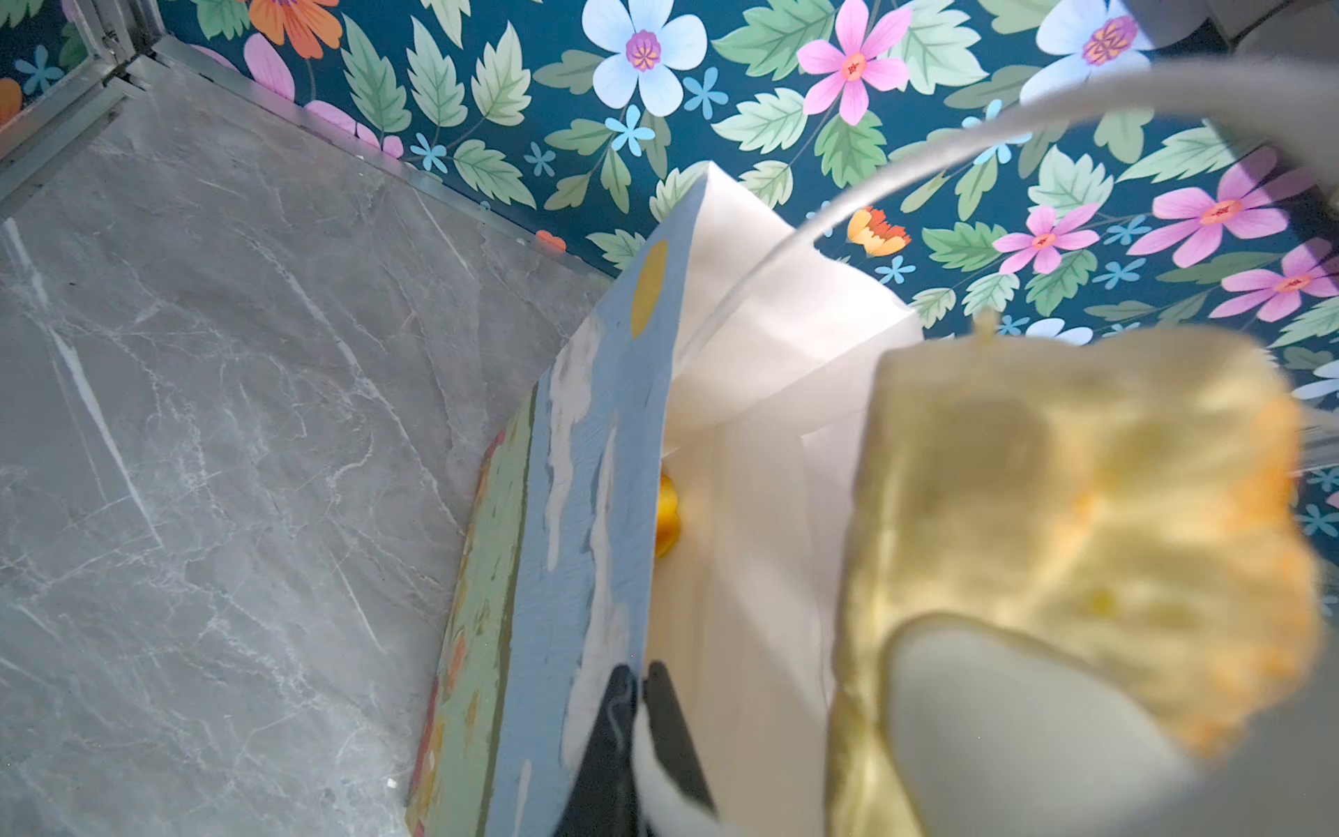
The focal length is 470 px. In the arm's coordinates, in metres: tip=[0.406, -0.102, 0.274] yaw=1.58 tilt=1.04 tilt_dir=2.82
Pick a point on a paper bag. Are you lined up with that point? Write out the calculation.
Paper bag: pixel (551, 608)
Where the gripper would land if lowered straight down: (564, 693)
Offset right in the image ≈ -0.002 m
Offset up in the image ≈ 0.022 m
Image right, in the arm's axes = (cos(yaw), sin(yaw)) = (cos(1.58), sin(1.58)) = (-0.009, 1.000)
Image up, in the arm's axes = (-sin(yaw), cos(yaw)) = (-1.000, -0.009)
Move = offset right · image right + offset up · image up = -0.002 · (-0.009, 1.000) + 0.022 · (-1.000, -0.009) = (-0.022, -0.002) m
New position = tip + move = (0.406, -0.102) + (-0.022, -0.002) = (0.384, -0.104) m
Length of the move = √((-0.022)² + (-0.002)²) = 0.022 m
Lined up (within 0.02 m)? 0.022 ≥ 0.02, so no
